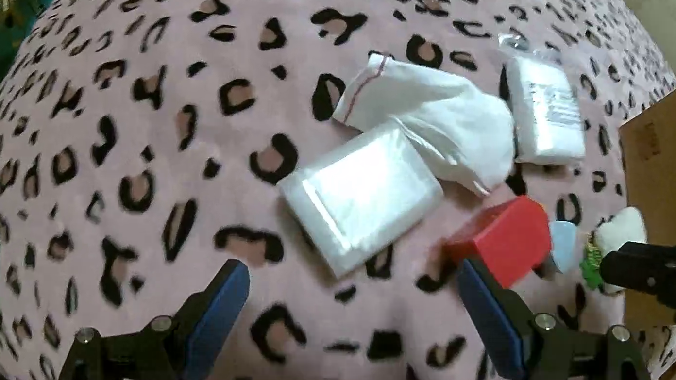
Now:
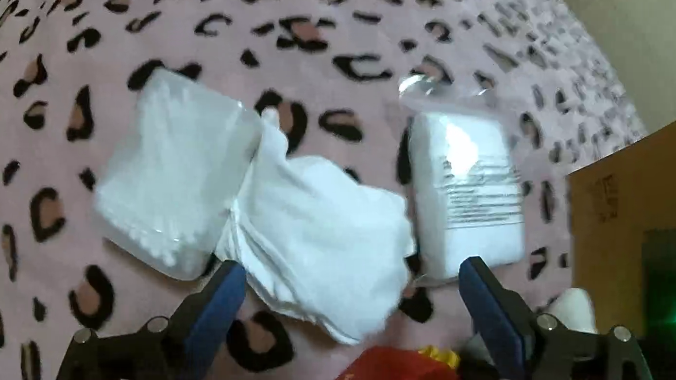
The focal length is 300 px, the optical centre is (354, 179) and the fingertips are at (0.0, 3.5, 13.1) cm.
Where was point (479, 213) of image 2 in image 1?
[553, 116]
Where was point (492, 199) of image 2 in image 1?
[561, 109]
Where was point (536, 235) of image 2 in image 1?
[596, 161]
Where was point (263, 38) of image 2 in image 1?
[405, 4]
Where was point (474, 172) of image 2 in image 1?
[548, 91]
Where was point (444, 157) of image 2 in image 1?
[529, 81]
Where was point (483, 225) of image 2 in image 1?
[556, 124]
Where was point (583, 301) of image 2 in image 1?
[637, 216]
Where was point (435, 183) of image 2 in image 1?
[525, 96]
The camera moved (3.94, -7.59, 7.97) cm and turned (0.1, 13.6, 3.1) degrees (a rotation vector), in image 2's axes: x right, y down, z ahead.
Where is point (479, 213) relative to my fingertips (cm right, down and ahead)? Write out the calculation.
Same point in image 1: (553, 116)
Lens distortion: too large to triangulate
Depth by eye: about 15.2 cm
Right of the camera: about 6.8 cm
Down from the camera: about 1.8 cm
Offset = (right, down, depth) - fingertips = (6.8, 1.8, 15.2) - (0.0, 3.5, 13.1) = (6.8, -1.7, 2.1) cm
Is that point where the fingertips would close? no
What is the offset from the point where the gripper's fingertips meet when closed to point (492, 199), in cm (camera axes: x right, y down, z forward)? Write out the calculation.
Same point in image 1: (561, 109)
Lens distortion: too large to triangulate
Depth by eye: about 15.6 cm
Right of the camera: about 7.8 cm
Down from the camera: about 1.1 cm
Offset = (right, down, depth) - fingertips = (7.8, 1.1, 15.6) - (0.0, 3.5, 13.1) = (7.8, -2.4, 2.5) cm
Is that point where the fingertips would close? no
